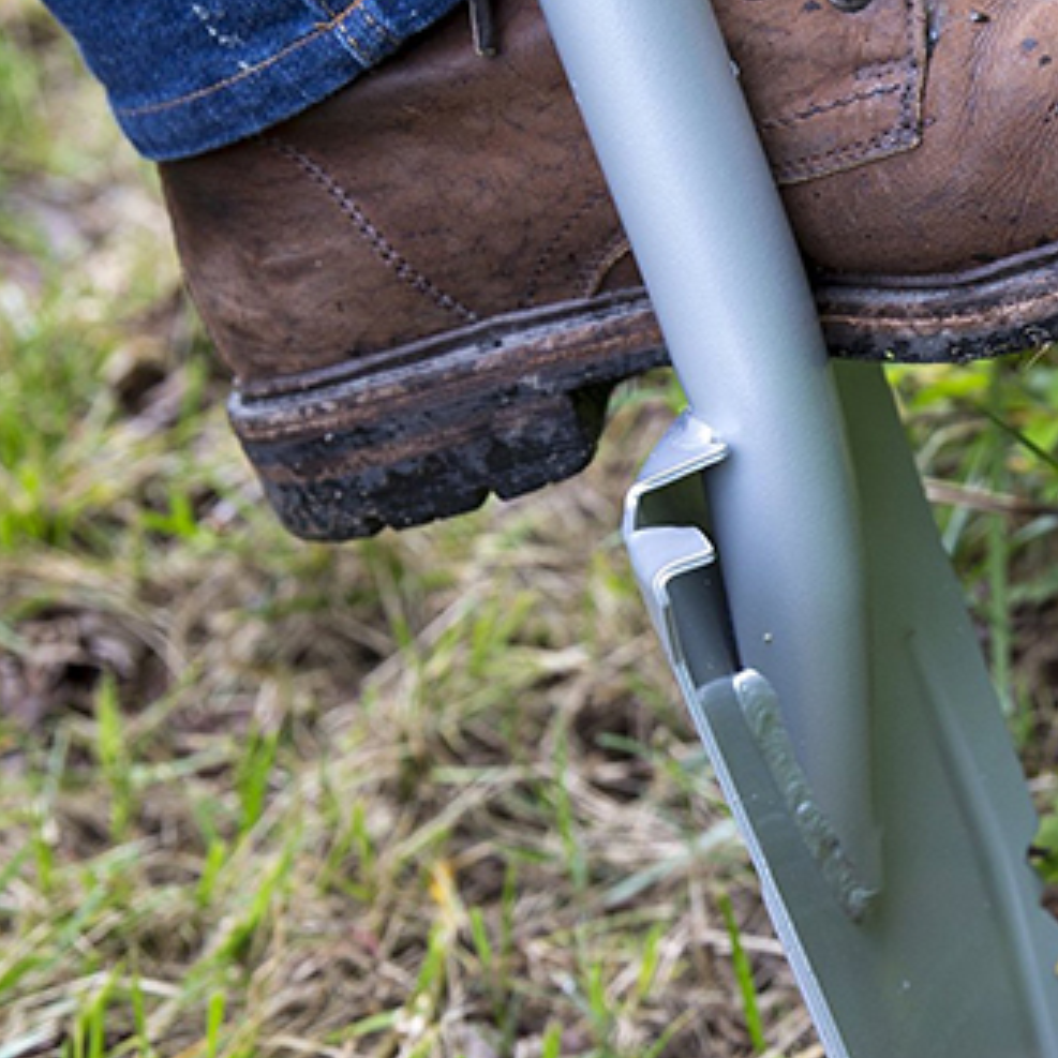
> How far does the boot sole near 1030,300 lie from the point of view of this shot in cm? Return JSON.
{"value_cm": 64.8}
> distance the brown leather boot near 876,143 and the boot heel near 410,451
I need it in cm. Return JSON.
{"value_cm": 12.8}
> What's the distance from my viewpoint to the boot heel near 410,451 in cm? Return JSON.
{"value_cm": 69.6}
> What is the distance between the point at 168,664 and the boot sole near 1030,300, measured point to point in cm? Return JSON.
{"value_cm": 35.9}
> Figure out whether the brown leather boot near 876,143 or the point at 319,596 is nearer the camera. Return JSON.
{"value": "brown leather boot near 876,143"}
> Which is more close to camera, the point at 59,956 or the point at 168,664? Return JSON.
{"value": "point at 59,956"}
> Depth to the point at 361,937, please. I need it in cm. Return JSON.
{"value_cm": 80.1}
